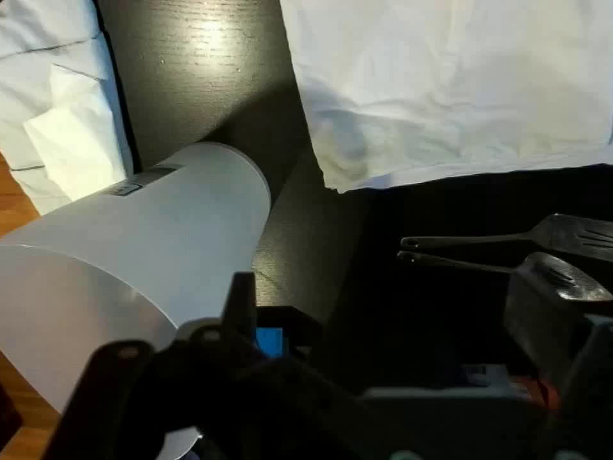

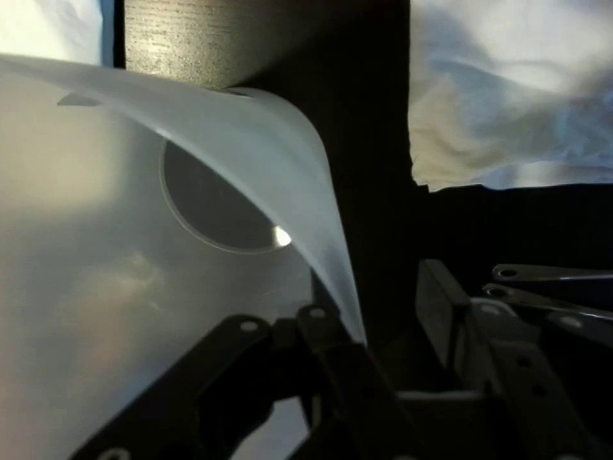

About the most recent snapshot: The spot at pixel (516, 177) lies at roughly 40.9 centimeters from the camera.
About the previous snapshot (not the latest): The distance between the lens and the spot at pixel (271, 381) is 9.0 centimeters.
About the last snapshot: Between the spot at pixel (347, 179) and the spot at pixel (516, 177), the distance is 14.6 centimeters.
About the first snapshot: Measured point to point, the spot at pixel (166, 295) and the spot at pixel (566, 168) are 47.7 centimeters apart.
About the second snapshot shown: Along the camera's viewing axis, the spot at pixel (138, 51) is 40.5 centimeters out.
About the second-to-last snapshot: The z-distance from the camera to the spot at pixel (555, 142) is 52.4 centimeters.
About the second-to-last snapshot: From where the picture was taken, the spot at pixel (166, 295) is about 36.1 centimeters away.
